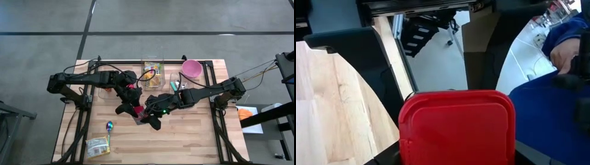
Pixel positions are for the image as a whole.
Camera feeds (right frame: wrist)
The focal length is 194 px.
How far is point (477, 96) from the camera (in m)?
0.072
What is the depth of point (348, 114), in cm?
38.3
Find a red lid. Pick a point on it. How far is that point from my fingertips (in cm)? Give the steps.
Where the fingertips would meet: pixel (456, 141), depth ≈ 11.0 cm
Red lid: pixel (455, 142), depth ≈ 7.3 cm
Ahead = object depth − fingertip depth = 7.3 − 11.0 = -3.7 cm
Right of the fingertips ≈ -0.4 cm
Down from the fingertips ≈ -0.6 cm
Total distance = √(ahead² + right² + down²) = √((-3.7)² + (-0.4)² + (-0.6)²) = 3.8 cm
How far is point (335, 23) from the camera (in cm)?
7.9
